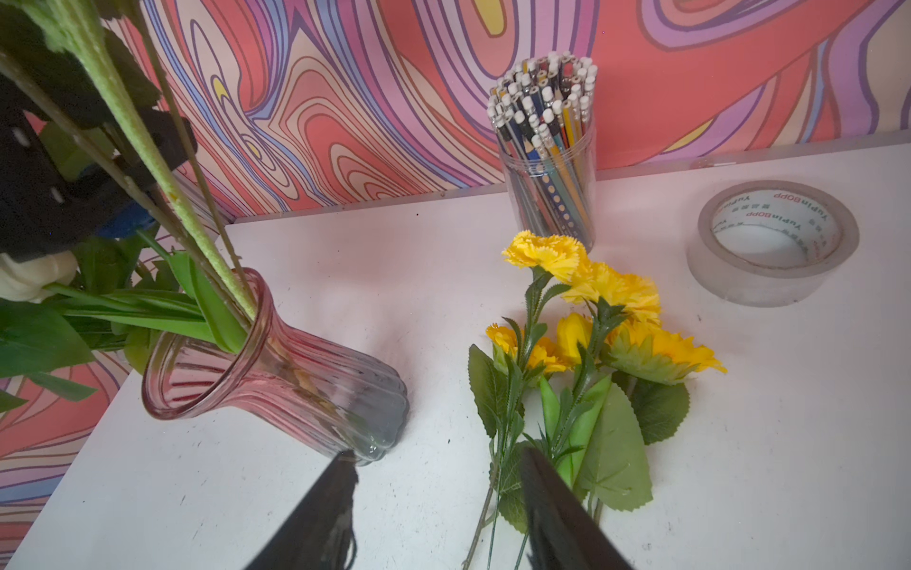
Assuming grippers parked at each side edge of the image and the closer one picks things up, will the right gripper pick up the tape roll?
Yes
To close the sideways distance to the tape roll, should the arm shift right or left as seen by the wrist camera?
Right
